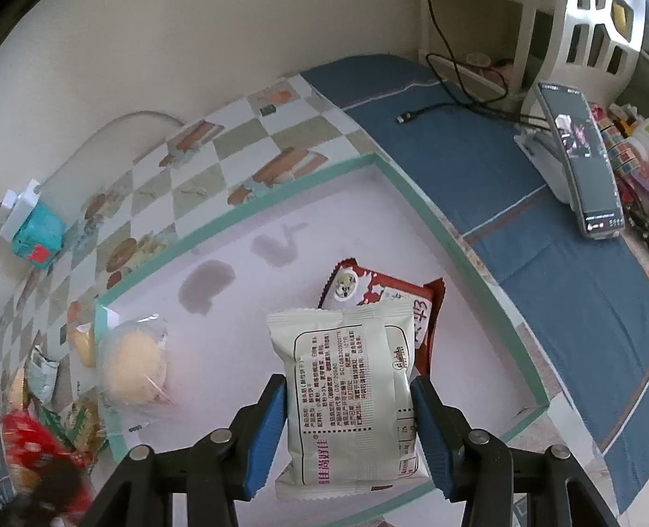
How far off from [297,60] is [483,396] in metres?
0.518

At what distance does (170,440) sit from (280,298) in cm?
14.4

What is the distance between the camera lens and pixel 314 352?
0.360ft

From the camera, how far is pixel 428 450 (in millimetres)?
77

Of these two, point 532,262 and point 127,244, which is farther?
point 127,244

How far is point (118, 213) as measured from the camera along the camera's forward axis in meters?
0.321

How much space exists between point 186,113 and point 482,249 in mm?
456

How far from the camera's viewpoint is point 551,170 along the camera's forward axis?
228mm

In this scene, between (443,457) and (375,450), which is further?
(375,450)

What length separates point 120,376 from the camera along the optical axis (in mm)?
154

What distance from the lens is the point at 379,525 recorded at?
12.2 centimetres

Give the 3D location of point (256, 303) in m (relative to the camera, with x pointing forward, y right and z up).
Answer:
(0.212, -0.051, -0.029)

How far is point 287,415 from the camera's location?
98 mm

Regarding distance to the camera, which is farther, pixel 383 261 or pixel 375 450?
pixel 383 261

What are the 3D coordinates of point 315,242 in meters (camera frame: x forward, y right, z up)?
(0.229, -0.007, 0.017)

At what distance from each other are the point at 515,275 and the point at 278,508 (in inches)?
9.55

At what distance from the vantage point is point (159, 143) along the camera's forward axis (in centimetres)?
37.3
